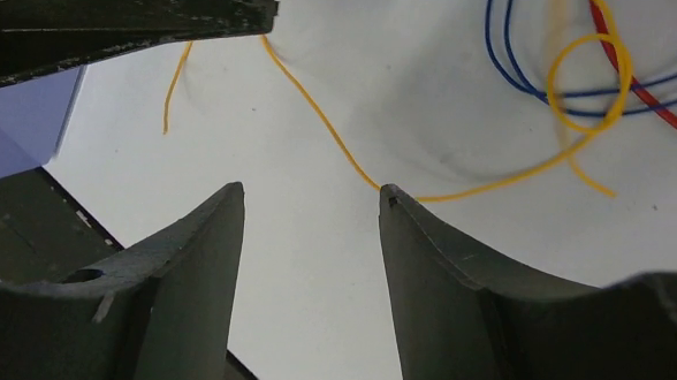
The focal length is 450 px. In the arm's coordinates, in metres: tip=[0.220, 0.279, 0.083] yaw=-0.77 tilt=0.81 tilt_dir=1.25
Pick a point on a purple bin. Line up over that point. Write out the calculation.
Purple bin: at (2, 133)
Going straight down, the gripper lands at: (374, 154)
Error right in the picture ~ -0.206 m
Error up in the picture ~ 0.005 m
Picture right, in the arm's axes = (cos(yaw), sin(yaw)) = (cos(-0.77), sin(-0.77)) = (0.718, -0.696)
Picture up, in the arm's axes = (-sin(yaw), cos(yaw)) = (0.696, 0.718)
Move = error right * picture right + error up * picture up = -0.206 * (0.718, -0.696) + 0.005 * (0.696, 0.718) = (-0.144, 0.147) m
Goal = tip + move = (0.220, 0.279) + (-0.144, 0.147) = (0.076, 0.426) m
Distance to move = sqrt((-0.144)**2 + 0.147**2) = 0.206 m
Already lined up (within 0.02 m)? 0.206 >= 0.02, so no
